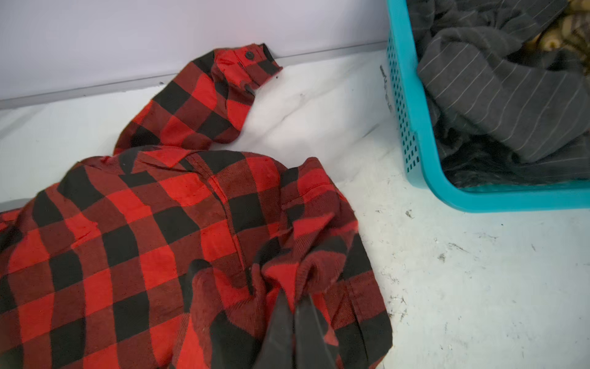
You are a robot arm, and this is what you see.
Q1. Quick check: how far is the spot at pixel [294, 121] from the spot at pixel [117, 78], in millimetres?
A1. Around 296 millimetres, point to point.

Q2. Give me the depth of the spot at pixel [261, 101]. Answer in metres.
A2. Looks like 0.303 metres.

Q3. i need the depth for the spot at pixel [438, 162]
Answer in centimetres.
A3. About 15.8 centimetres.

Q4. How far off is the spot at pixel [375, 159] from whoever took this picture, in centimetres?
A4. The spot at pixel [375, 159] sits about 27.0 centimetres away.

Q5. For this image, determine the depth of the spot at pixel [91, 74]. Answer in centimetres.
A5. 32.7 centimetres from the camera.

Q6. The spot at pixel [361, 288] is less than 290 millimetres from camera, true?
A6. Yep

